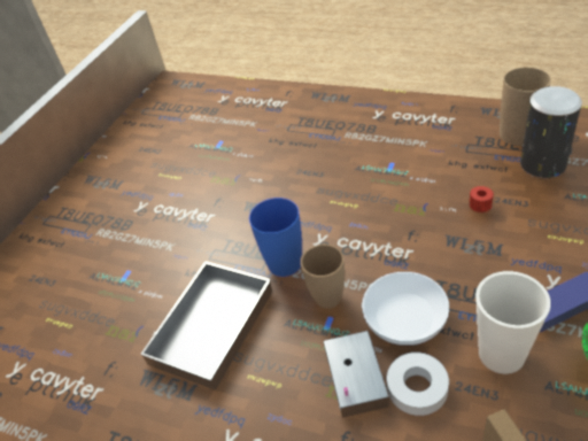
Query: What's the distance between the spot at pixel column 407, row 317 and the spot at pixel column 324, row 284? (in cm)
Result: 11.5 centimeters
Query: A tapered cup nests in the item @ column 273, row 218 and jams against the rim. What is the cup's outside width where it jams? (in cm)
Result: 6.4 centimeters
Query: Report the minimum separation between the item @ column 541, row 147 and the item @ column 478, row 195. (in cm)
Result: 8.1 centimeters
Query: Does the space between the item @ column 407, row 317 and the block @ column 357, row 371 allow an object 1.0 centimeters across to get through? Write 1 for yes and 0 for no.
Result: 0
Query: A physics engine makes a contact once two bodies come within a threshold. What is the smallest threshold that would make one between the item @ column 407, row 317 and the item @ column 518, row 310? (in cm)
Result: 4.0 centimeters
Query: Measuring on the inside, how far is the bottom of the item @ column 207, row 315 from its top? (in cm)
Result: 2.4 centimeters
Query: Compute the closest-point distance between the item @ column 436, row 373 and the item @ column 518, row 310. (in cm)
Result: 4.7 centimeters
